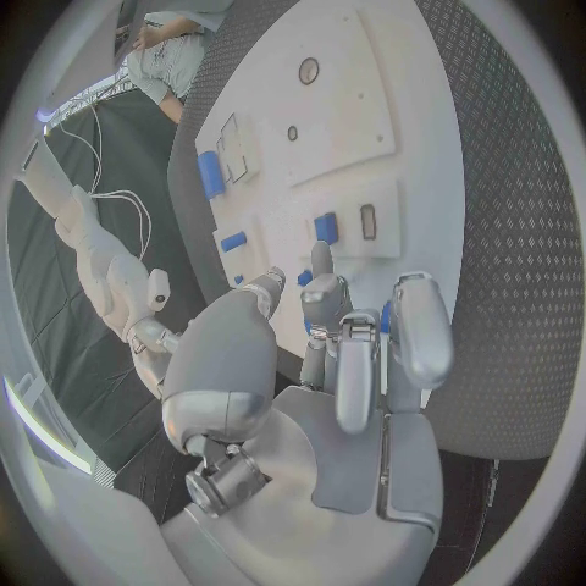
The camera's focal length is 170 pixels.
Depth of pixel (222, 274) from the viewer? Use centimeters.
40.4 cm
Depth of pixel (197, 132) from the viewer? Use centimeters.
24.1 cm
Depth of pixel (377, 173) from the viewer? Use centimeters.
10.8 cm
